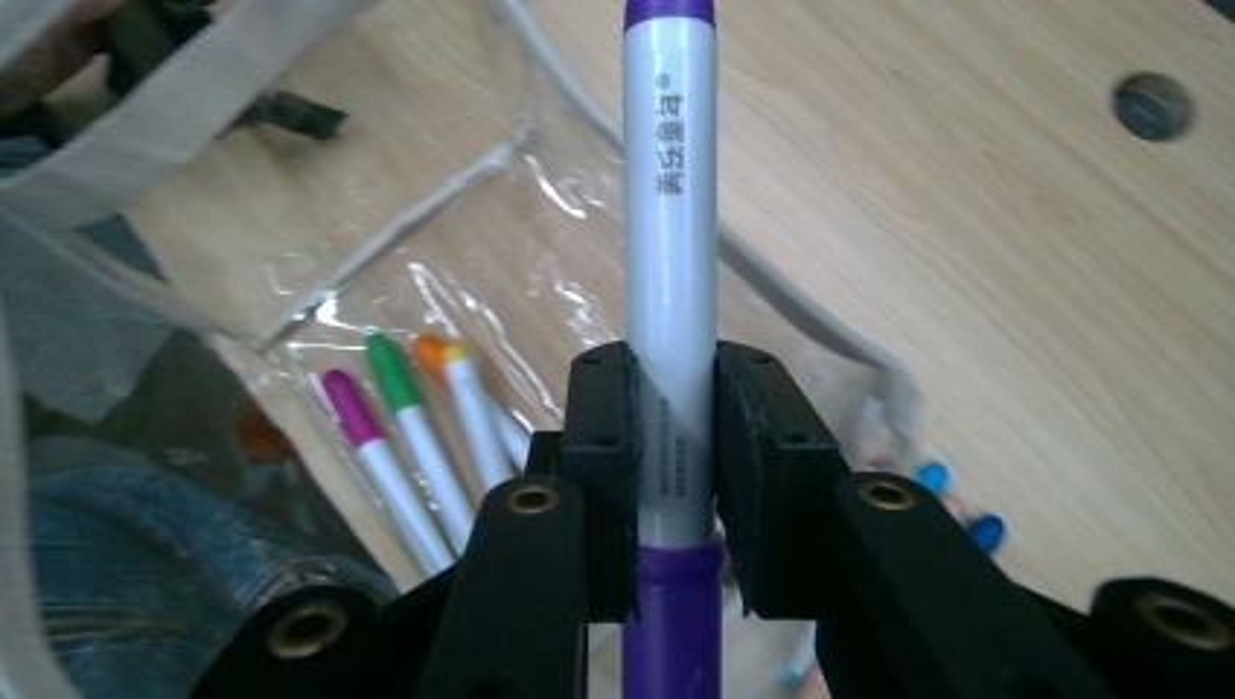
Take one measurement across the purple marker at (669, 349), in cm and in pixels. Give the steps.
Real size ~ 1.3 cm
Opposite edges: (633, 349), (712, 349)
Size in pixels = 712 - 633 = 79 px
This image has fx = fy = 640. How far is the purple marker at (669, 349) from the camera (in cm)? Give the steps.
Distance = focal length * real size / size in pixels = 640 * 1.3 / 79 = 10.5 cm
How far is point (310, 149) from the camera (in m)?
0.386
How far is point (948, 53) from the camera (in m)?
0.397
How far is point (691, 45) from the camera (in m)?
0.106
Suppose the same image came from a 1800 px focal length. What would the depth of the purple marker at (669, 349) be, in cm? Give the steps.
Distance = focal length * real size / size in pixels = 1800 * 1.3 / 79 = 29.6 cm
